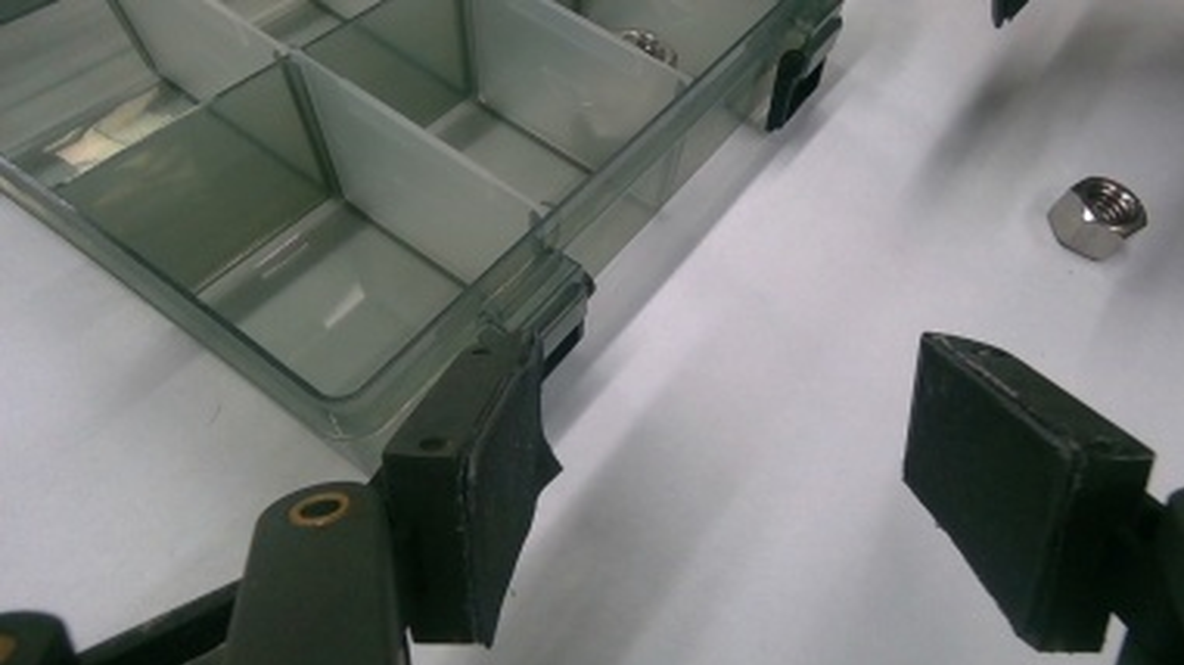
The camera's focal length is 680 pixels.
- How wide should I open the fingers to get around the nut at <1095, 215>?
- Approximately 2.3 cm.
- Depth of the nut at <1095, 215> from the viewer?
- Roughly 18.8 cm.
